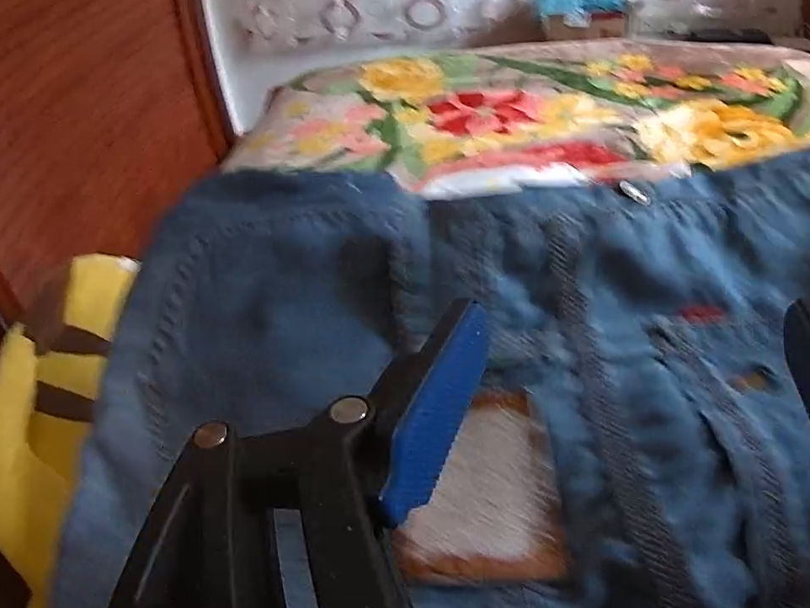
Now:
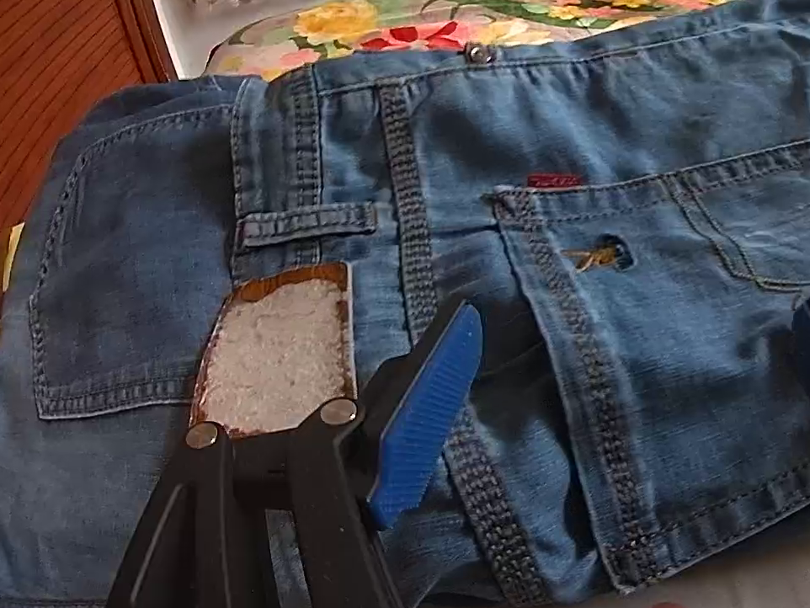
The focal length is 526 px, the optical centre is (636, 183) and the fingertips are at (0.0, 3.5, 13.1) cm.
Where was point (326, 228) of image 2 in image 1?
[506, 357]
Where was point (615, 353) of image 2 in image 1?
[782, 463]
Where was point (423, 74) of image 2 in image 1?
[587, 213]
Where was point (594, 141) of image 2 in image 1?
[730, 274]
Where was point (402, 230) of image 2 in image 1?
[581, 360]
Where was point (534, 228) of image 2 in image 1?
[694, 358]
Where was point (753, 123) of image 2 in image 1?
out of view
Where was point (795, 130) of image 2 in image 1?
out of view
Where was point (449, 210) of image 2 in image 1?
[618, 341]
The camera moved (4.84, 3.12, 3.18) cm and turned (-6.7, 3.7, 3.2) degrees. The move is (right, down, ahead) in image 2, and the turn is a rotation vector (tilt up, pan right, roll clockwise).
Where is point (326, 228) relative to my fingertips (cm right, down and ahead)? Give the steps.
Match in image 1: (506, 357)
Lens distortion: too large to triangulate
Depth ~ 15.4 cm
Right of the camera ~ -10.4 cm
Down from the camera ~ 1.5 cm
From the fingertips = (right, down, depth) - fingertips = (-10.4, 1.5, 15.4) - (0.0, 3.5, 13.1) = (-10.4, -2.0, 2.3) cm
Between the fingers? no
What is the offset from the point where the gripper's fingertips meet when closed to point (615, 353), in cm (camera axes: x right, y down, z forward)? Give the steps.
Match in image 1: (782, 463)
Lens distortion: too large to triangulate
Depth ~ 13.8 cm
Right of the camera = (x - centre x) * depth / focal length = (615 - 636) * 13.8 / 526 = -0.6 cm
Down from the camera = (y - centre y) * depth / focal length = (353 - 183) * 13.8 / 526 = 4.5 cm
From the fingertips = (right, down, depth) - fingertips = (-0.6, 4.5, 13.8) - (0.0, 3.5, 13.1) = (-0.6, 1.0, 0.7) cm
Between the fingers? maybe
